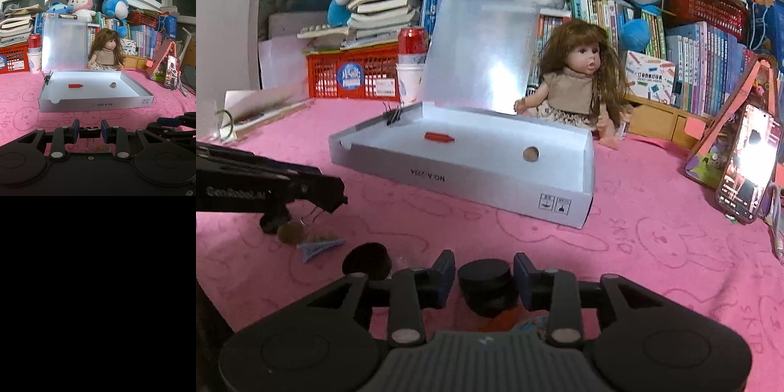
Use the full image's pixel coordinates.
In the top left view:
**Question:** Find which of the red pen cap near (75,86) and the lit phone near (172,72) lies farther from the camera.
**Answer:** The lit phone

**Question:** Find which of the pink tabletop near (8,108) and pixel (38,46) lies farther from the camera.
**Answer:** Pixel (38,46)

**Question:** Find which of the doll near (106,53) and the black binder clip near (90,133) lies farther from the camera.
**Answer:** The doll

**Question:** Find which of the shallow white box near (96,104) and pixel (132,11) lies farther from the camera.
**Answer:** Pixel (132,11)

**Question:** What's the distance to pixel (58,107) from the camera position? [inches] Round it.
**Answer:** About 9 inches

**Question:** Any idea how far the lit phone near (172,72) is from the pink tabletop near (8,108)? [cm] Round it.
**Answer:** About 65 centimetres

